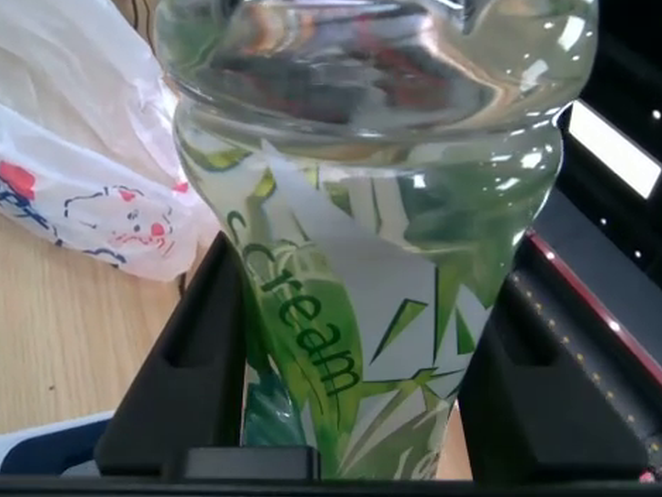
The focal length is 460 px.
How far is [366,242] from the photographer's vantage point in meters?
0.072

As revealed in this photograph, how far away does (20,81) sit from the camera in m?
0.367

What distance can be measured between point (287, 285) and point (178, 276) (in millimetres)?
390

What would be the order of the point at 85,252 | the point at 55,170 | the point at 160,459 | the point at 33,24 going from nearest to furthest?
the point at 160,459 → the point at 55,170 → the point at 85,252 → the point at 33,24

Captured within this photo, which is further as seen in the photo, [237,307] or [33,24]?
[33,24]

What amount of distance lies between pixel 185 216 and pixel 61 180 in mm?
101

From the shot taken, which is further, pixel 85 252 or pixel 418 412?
pixel 85 252

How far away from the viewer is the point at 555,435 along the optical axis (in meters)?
0.068

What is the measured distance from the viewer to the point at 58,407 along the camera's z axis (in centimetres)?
22.8

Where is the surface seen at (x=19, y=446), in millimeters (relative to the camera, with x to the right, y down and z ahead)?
(-88, 56, 126)

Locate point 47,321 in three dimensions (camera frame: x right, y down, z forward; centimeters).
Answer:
(-16.0, 4.1, 25.3)

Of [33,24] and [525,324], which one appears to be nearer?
[525,324]

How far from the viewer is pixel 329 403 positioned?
0.289 feet

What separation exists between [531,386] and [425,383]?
19mm

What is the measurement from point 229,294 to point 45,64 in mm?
414

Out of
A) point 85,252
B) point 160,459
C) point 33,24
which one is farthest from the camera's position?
point 33,24

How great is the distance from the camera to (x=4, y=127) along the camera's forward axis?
22.6 cm

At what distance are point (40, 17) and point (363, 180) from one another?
0.426m

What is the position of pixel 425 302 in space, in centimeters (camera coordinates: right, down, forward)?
(1.6, 0.9, 7.8)

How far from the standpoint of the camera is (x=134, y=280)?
365 millimetres

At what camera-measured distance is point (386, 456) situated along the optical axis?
0.096m

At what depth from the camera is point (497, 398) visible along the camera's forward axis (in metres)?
0.079

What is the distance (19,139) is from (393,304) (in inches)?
9.40
